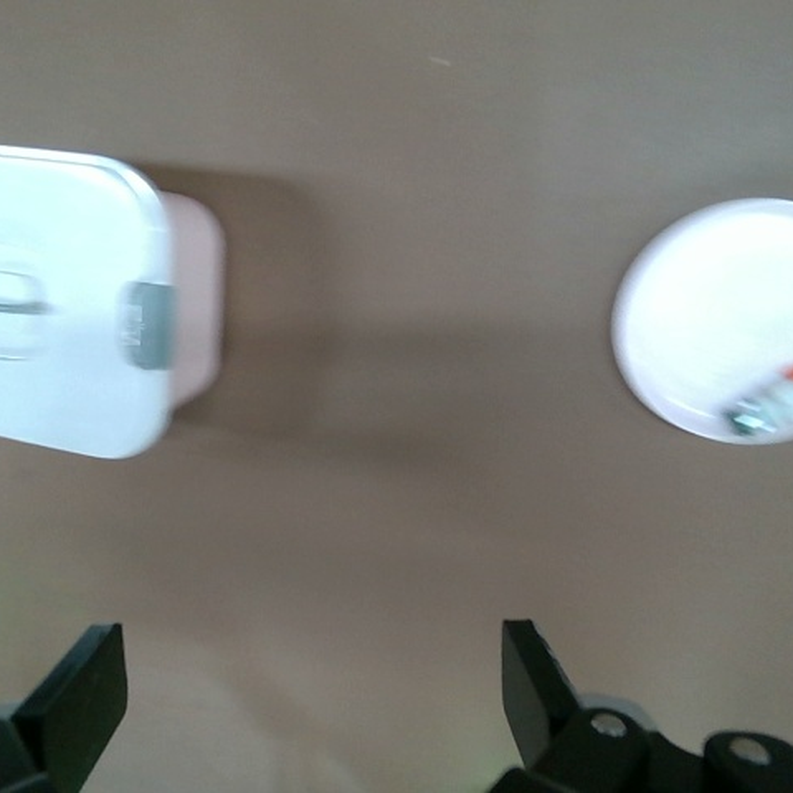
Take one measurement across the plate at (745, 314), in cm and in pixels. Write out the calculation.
Physical span ≈ 18.5 cm
Edge pixels: (746, 200), (746, 443)
Span in the image = 443 − 200 = 243 px
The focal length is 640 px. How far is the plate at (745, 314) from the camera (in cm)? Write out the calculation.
Depth = focal length × physical span / span in the image = 640 × 18.5 / 243 = 48.7 cm
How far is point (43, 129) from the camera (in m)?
0.641
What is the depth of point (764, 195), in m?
0.474
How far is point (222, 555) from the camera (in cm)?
70.2
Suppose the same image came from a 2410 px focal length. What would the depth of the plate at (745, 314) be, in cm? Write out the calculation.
Depth = focal length × physical span / span in the image = 2410 × 18.5 / 243 = 183.5 cm
